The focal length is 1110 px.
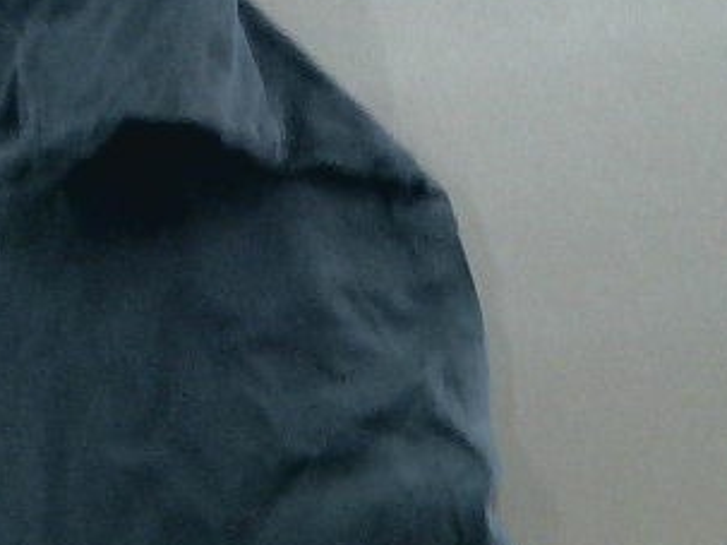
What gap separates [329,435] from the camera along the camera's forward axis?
1.022 ft

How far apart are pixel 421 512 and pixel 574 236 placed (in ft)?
0.304

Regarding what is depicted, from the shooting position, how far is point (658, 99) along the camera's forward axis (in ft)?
1.124

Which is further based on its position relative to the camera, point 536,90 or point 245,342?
point 536,90

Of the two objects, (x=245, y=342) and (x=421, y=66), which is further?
(x=421, y=66)

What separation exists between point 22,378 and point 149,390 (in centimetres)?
3.9

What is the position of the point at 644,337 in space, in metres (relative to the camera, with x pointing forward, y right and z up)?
(0.327, 0.079, -0.018)

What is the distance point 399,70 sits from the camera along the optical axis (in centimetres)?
35.0

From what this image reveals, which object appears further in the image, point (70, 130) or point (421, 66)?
point (421, 66)

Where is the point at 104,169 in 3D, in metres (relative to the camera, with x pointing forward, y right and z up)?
(0.331, -0.079, 0.032)

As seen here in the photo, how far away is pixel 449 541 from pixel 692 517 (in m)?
0.066

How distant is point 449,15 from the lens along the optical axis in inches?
13.91

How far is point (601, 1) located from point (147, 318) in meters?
0.169

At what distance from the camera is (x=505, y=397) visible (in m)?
0.324

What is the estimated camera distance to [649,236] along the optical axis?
33.3 cm

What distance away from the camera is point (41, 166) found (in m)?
0.316

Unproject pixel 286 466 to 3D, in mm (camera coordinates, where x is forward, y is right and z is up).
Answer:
(309, -21, -54)

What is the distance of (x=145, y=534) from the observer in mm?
308

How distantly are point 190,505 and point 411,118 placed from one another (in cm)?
13.4

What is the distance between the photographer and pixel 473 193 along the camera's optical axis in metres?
0.338

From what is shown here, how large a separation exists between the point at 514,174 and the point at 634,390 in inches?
2.81
